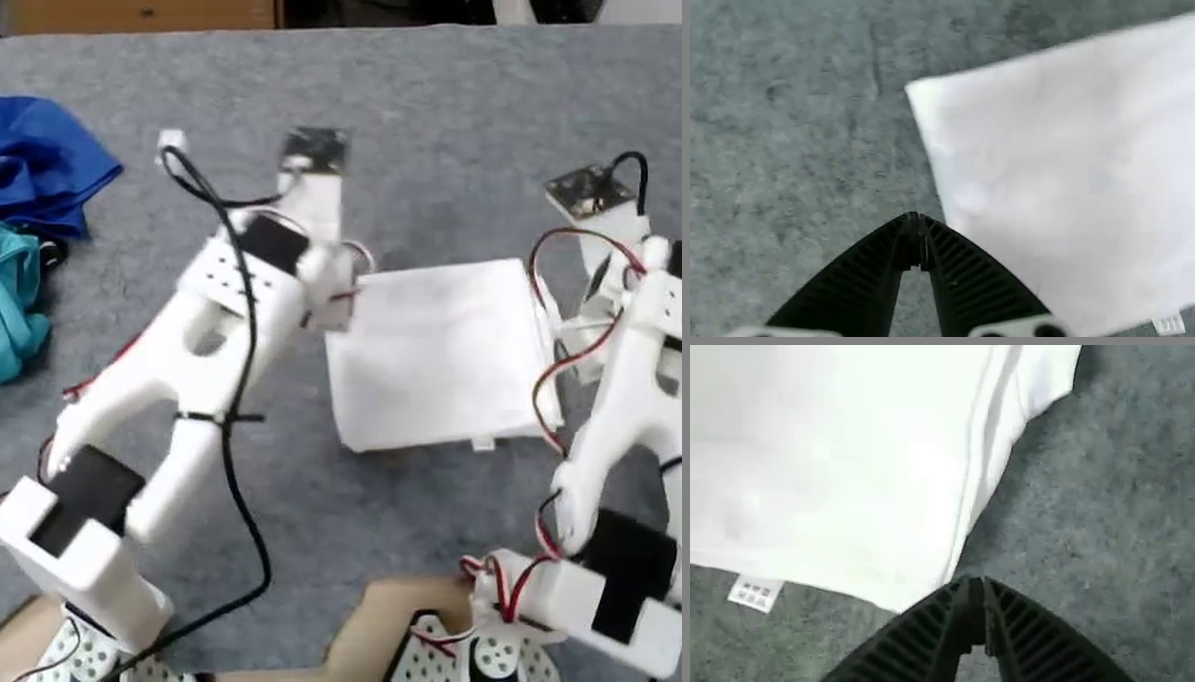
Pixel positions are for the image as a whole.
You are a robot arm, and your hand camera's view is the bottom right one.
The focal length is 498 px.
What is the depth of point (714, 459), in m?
0.17
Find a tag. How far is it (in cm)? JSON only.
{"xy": [755, 592], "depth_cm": 18.7}
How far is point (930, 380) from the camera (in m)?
0.16
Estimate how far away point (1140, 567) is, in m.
0.20
